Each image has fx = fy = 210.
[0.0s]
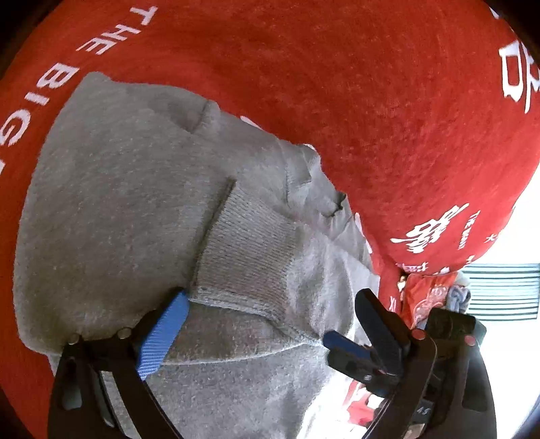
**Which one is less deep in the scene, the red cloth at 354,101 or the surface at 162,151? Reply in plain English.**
That would be the surface at 162,151.

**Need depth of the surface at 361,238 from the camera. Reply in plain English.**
34.6 centimetres from the camera.

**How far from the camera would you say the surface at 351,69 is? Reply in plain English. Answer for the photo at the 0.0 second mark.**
That's 12.9 centimetres.

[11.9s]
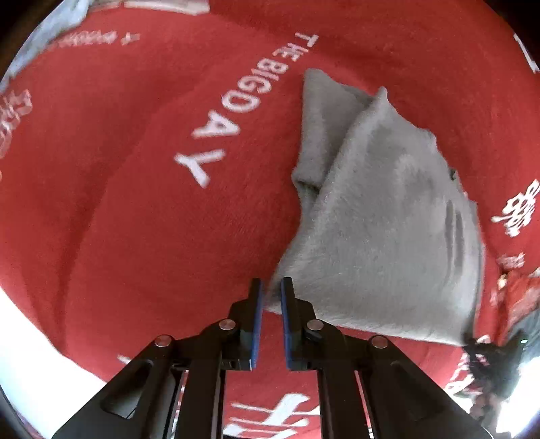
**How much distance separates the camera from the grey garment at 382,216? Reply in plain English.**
I'd say 15.6 centimetres.

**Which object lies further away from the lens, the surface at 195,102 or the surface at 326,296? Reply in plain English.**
Looks like the surface at 195,102.

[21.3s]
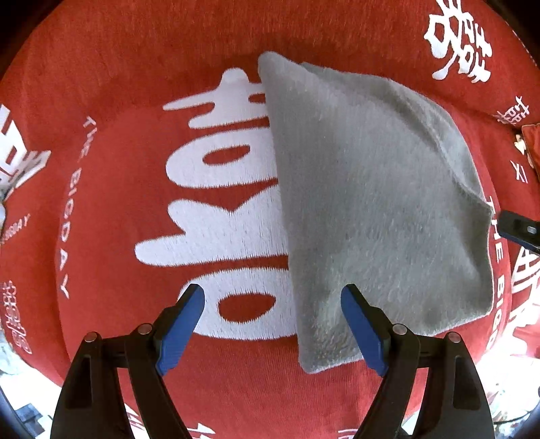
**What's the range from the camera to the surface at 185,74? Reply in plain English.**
Looks like 20.4 centimetres.

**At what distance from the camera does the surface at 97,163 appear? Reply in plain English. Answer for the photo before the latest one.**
About 13.7 centimetres.

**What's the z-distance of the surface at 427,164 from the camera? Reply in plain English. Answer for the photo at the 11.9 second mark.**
It's 19.5 centimetres away.

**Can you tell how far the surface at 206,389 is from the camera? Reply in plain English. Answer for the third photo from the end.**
Roughly 11.5 centimetres from the viewpoint.

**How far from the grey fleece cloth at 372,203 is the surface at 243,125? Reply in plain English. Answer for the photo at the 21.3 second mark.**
Best guess: 15.8 centimetres.

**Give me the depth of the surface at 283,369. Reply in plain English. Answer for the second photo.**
It's 14.1 centimetres away.

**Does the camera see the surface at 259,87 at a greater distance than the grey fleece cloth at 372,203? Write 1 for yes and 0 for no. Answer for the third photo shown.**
1

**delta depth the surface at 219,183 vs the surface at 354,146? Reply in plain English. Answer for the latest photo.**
Around 4.9 centimetres deeper.

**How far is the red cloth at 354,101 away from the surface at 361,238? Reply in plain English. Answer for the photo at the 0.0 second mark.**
About 24.3 centimetres apart.

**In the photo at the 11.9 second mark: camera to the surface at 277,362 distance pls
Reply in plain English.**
That's 14.1 centimetres.

